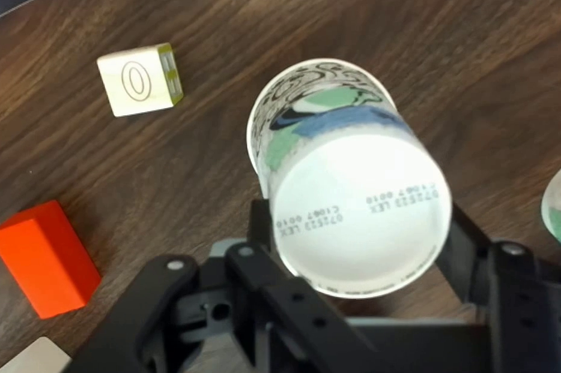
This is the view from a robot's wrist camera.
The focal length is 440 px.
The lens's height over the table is 24.6 cm.
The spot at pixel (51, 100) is 0.0 cm above the table.
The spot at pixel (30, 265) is 2.9 cm above the table.
